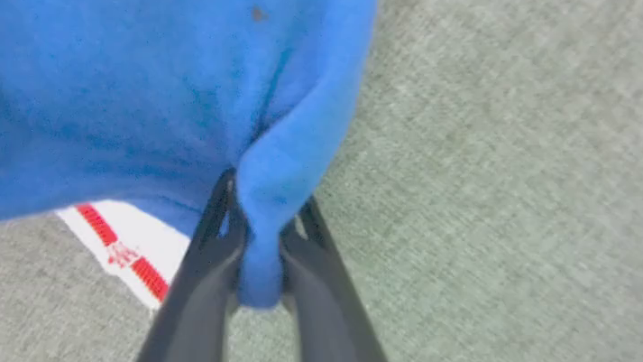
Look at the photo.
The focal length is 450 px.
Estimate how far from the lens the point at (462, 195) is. approximately 4.3 inches
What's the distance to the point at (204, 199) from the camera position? approximately 3.9 inches
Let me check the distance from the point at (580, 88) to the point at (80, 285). approximately 5.2 inches
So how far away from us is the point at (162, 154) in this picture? approximately 3.9 inches
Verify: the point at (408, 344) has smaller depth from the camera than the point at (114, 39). nope
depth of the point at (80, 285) approximately 4.3 inches
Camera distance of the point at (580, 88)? approximately 4.2 inches
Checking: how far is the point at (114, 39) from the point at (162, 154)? approximately 1.1 inches
